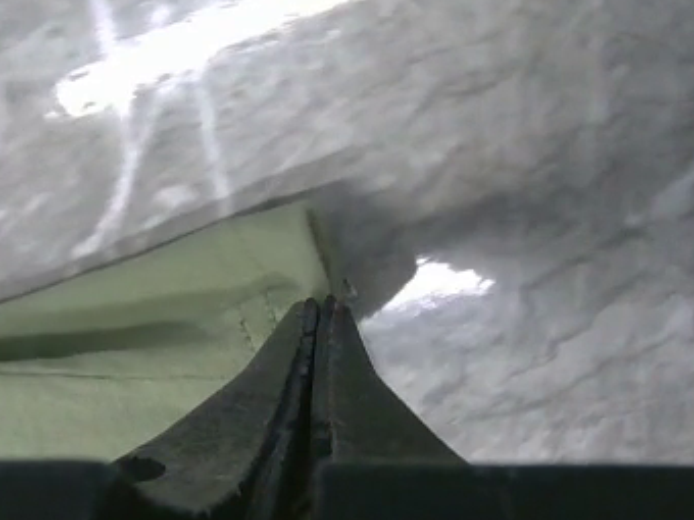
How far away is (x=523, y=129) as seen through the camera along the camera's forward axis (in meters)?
0.154

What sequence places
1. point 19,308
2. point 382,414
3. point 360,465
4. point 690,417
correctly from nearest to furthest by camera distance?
1. point 360,465
2. point 382,414
3. point 690,417
4. point 19,308

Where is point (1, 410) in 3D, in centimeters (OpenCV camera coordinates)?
(-9.5, 4.1, 22.0)

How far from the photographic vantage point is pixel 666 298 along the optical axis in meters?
0.160

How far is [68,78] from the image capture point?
0.178m

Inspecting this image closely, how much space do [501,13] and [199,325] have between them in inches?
3.88

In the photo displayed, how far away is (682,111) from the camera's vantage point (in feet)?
0.476

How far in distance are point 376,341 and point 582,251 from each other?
50 millimetres

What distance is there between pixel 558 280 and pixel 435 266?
25 millimetres

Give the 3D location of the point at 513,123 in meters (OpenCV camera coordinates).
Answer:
(0.032, -0.026, 0.154)

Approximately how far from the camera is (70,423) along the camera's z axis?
0.215 meters

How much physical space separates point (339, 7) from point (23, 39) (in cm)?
7.5

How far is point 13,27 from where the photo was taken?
0.177m

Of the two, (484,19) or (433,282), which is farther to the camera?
(433,282)

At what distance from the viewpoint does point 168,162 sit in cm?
17.9

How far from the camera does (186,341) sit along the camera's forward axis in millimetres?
194

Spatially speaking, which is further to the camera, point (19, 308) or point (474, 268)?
point (19, 308)

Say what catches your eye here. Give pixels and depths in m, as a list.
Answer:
- green cloth (50,374): 0.211 m
